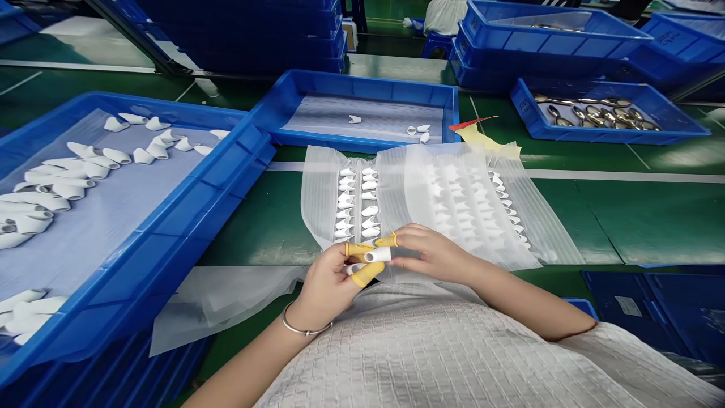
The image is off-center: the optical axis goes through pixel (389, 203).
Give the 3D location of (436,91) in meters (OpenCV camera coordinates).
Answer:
(0.166, -0.522, 0.620)

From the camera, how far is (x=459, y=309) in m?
0.216

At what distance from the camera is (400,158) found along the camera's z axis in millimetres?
435

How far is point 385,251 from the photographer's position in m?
0.233

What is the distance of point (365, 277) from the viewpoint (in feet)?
0.697

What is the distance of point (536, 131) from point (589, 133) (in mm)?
179

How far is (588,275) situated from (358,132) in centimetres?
184.2

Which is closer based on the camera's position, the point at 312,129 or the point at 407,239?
the point at 407,239

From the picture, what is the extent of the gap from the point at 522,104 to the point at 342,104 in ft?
2.189

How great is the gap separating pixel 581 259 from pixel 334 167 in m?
0.569

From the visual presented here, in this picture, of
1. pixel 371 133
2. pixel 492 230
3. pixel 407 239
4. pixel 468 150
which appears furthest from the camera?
pixel 371 133

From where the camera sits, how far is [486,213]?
1.369 ft

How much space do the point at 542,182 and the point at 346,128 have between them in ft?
2.090

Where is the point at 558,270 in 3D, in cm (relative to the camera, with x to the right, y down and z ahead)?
(124.0, 64.3, 128.4)

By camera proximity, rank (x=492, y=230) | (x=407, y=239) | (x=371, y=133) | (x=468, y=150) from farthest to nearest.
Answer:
(x=371, y=133)
(x=468, y=150)
(x=492, y=230)
(x=407, y=239)

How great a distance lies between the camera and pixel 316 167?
41.4 centimetres

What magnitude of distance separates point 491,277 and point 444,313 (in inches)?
3.29

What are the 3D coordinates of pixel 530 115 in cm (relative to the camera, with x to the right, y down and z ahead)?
(50.6, -41.6, 62.8)

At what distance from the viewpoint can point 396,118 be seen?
60.9 cm

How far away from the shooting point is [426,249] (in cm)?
22.0

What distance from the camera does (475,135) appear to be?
0.547 meters

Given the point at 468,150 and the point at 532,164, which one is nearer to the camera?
the point at 468,150

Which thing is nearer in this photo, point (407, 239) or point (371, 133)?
point (407, 239)
